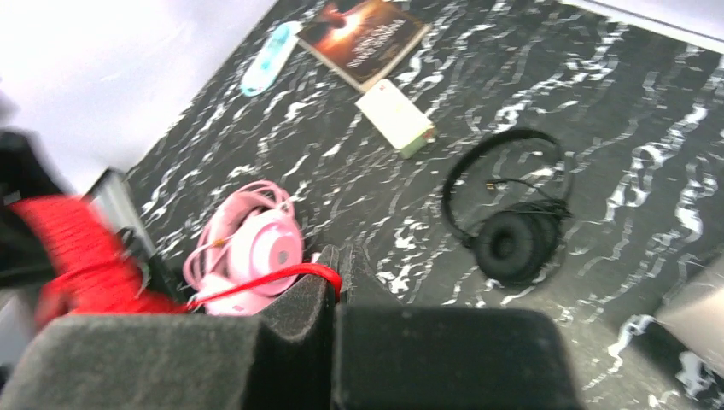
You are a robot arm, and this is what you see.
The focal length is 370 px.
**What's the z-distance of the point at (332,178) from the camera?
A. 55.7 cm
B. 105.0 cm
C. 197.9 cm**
A. 55.7 cm

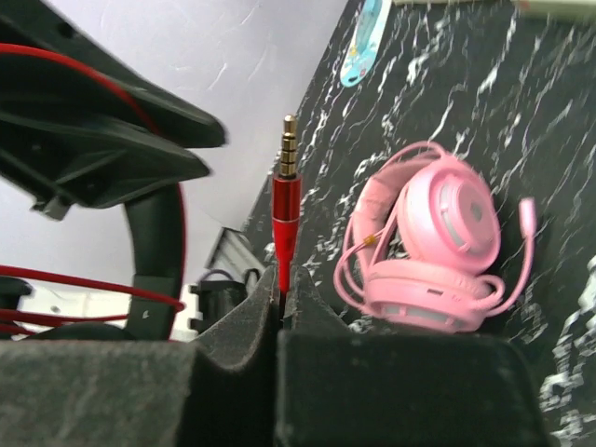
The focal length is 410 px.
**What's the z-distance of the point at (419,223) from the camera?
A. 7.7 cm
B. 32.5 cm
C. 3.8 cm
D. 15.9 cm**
B. 32.5 cm

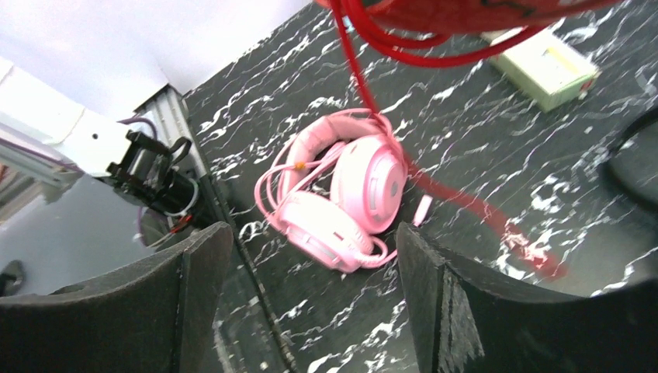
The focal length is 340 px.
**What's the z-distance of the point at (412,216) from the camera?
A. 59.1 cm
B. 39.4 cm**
B. 39.4 cm

